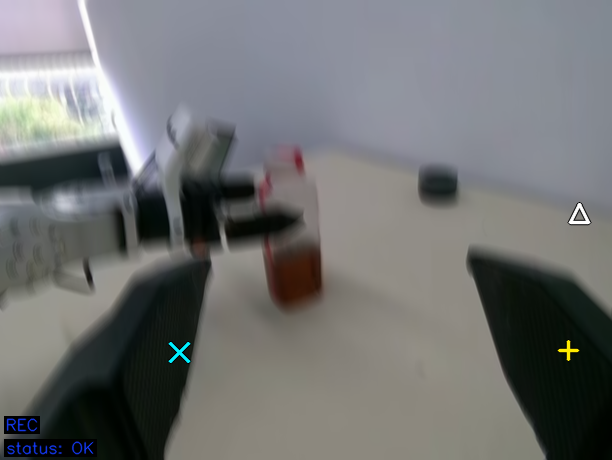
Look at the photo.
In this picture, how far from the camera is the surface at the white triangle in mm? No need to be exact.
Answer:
541 mm
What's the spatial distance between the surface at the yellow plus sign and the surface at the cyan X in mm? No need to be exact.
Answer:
72 mm
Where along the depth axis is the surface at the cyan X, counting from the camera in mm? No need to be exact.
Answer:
76 mm
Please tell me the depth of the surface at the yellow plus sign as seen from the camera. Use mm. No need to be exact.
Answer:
66 mm
